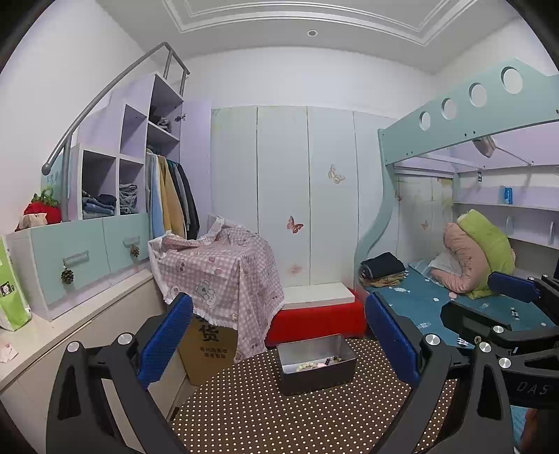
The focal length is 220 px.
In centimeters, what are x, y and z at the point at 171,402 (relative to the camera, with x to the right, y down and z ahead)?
(-59.5, 91.6, 79.1)

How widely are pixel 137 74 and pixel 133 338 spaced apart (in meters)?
1.961

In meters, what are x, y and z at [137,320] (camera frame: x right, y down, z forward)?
(-0.606, 0.365, 0.717)

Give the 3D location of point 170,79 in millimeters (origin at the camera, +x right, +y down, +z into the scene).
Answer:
(-1016, -1427, 1419)

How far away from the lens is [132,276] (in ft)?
2.795

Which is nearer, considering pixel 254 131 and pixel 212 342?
pixel 212 342

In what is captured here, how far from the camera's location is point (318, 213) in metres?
1.674

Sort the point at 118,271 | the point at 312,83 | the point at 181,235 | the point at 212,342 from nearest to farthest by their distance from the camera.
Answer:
the point at 118,271 < the point at 212,342 < the point at 181,235 < the point at 312,83

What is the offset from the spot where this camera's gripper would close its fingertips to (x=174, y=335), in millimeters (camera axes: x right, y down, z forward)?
(-52, 16, -41)

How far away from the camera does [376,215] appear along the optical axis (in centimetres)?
168.4

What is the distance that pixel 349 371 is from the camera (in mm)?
342

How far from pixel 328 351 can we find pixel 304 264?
1.294m

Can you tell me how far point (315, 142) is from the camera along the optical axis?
1.601 m

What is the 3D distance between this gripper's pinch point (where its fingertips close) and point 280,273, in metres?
1.615

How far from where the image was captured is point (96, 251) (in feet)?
2.043

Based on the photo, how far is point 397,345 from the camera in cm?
7.5

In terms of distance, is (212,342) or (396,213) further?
(396,213)

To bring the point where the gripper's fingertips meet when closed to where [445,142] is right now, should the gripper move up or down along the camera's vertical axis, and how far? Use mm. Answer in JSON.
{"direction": "up", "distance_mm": 524}

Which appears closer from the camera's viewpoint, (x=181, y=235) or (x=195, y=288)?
(x=195, y=288)

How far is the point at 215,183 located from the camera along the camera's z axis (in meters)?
1.607

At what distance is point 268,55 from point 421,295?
7.623 ft

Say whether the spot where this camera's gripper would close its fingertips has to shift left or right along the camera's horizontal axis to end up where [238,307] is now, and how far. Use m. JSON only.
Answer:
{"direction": "left", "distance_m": 0.186}

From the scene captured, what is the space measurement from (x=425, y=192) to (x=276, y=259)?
149.3cm

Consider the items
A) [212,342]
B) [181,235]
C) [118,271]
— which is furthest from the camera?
[181,235]

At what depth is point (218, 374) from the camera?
38.7 cm

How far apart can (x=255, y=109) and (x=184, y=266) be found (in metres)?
1.341

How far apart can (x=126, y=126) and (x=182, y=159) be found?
1.870 feet
